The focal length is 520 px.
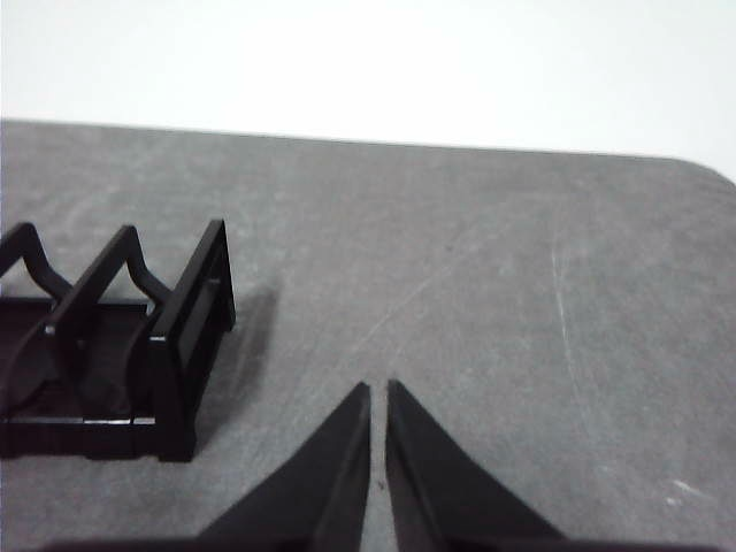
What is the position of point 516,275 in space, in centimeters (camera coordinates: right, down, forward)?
(11.7, 0.1, 43.5)

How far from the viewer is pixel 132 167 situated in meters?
0.583

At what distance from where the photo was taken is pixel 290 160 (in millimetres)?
633

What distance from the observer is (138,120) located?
0.692 meters

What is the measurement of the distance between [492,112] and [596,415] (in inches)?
18.96

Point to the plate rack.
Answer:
(127,344)

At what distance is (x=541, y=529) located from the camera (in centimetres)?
6.7

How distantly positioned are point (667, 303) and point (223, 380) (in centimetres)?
34.0

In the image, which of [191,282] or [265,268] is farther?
[265,268]

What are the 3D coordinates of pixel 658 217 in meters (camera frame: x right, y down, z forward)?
(0.296, -0.059, 0.548)

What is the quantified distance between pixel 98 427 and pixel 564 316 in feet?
1.017

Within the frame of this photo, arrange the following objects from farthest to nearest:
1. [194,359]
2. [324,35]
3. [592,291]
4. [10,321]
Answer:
[324,35]
[592,291]
[10,321]
[194,359]

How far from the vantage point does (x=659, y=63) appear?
0.650 m

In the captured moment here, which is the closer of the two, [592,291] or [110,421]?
[110,421]

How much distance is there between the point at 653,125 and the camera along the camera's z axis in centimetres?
69.1

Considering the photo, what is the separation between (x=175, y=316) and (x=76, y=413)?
0.077m

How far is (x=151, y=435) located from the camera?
0.259m

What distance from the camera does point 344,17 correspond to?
0.626 metres
